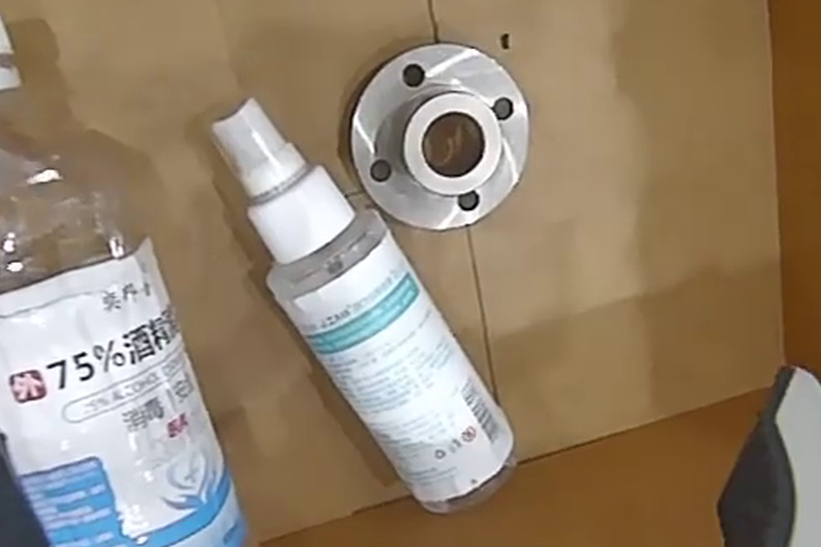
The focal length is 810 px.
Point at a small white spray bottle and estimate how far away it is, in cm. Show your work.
Position in the image: (349, 290)
Endpoints: (230, 116), (490, 493)
Apparent span = sqrt((490 - 230)^2 + (493 - 116)^2) = 458 px
True span ≈ 13.8 cm
Depth = focal length * true span / apparent span = 810 * 13.8 / 458 = 24.4 cm
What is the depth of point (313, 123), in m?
0.239
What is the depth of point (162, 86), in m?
0.227
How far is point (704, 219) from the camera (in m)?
0.271
